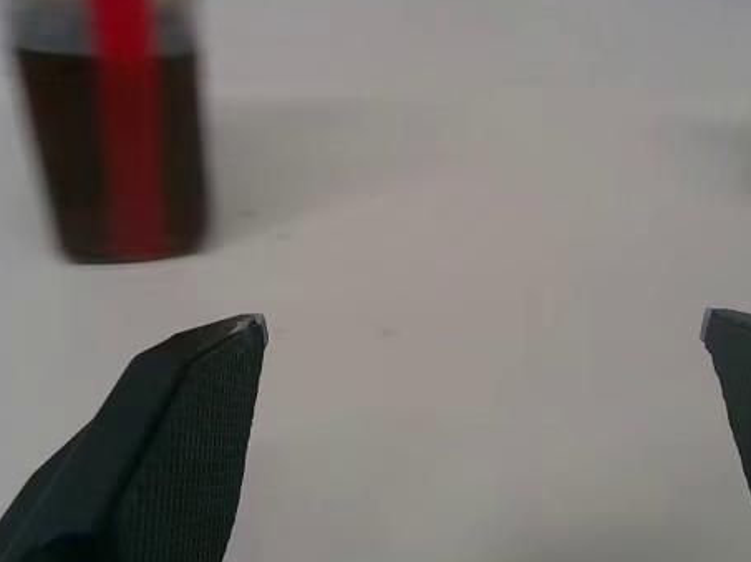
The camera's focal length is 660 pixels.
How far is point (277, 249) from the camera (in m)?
0.20
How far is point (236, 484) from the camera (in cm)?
8.7
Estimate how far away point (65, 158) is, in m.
0.17
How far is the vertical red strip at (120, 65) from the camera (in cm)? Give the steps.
Actual size ≈ 1.3 cm
Edges: (99, 68), (155, 62)
Apparent size = √((155 - 99)² + (68 - 62)²) = 56 px
Depth = focal length · actual size / apparent size = 660 · 1.3 / 56 = 15.3 cm
